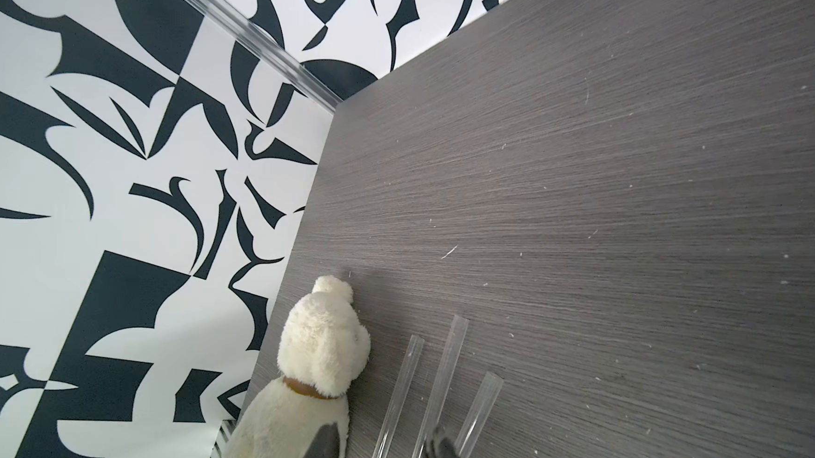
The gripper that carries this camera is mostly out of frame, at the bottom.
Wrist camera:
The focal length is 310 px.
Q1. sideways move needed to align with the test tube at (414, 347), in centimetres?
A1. right 2.4

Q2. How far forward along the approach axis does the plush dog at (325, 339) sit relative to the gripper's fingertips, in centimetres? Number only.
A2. 19.6

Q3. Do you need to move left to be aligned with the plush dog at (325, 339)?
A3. Yes.

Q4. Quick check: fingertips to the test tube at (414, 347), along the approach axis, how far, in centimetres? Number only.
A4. 21.6

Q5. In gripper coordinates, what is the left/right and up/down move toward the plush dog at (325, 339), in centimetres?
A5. left 7.2 / down 12.5

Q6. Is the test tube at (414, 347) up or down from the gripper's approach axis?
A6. down

